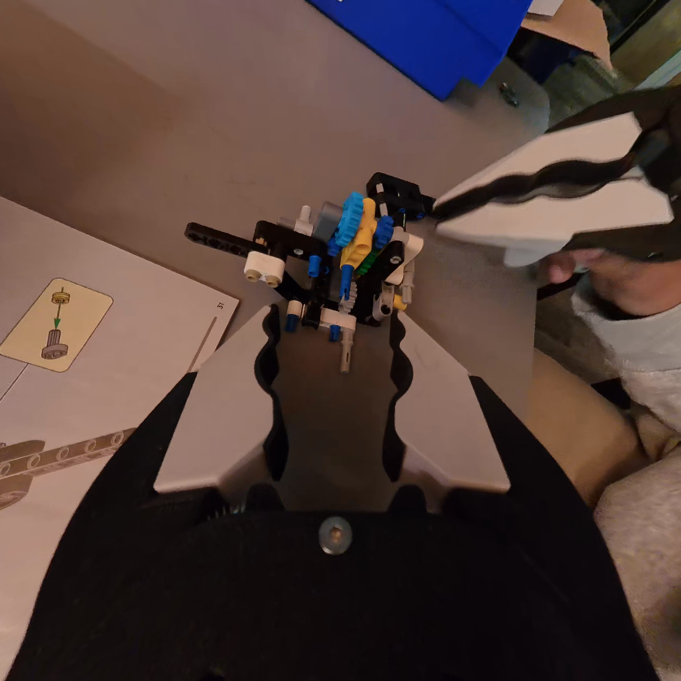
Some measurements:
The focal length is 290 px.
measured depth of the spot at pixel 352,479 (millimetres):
144
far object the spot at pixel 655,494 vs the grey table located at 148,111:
spot at pixel 655,494
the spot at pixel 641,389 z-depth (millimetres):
244
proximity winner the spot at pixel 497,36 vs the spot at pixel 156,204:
spot at pixel 156,204
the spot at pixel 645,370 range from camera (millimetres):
233
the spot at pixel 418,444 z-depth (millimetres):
71
